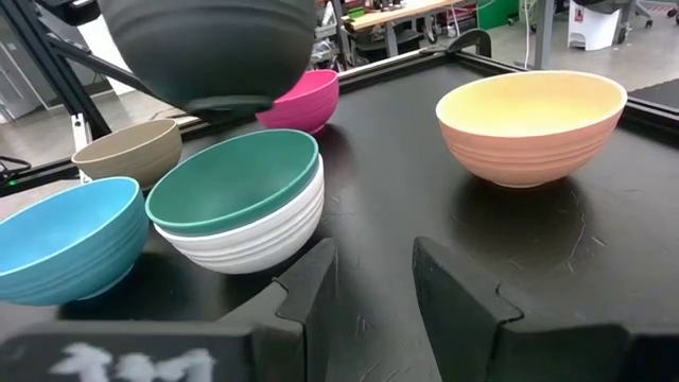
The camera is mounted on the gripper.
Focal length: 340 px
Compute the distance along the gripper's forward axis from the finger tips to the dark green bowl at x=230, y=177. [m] 0.246m
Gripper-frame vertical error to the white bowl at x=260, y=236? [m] Down 0.062m
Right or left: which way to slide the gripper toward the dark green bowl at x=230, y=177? Left
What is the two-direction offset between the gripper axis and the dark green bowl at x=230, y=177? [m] Left 0.129m; down 0.056m
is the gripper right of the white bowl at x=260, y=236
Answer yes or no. Yes
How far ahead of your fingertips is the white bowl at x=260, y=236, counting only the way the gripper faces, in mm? 127mm
